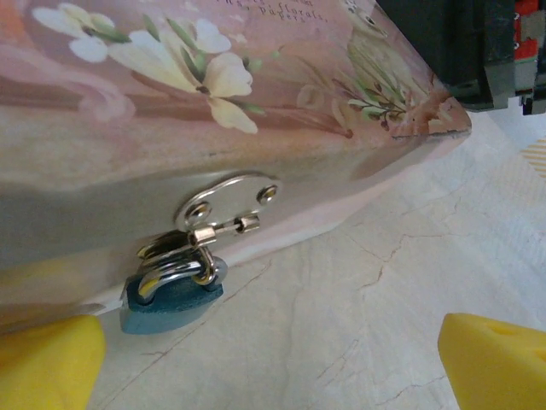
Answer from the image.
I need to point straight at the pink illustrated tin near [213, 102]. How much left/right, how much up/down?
1.1 cm to the left, then 6.3 cm up
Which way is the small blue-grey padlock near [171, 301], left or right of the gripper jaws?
left
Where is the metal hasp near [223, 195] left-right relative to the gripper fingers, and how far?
0.9 cm to the left
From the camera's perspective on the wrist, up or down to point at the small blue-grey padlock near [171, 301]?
up
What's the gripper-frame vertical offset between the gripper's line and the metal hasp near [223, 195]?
4.7 cm up
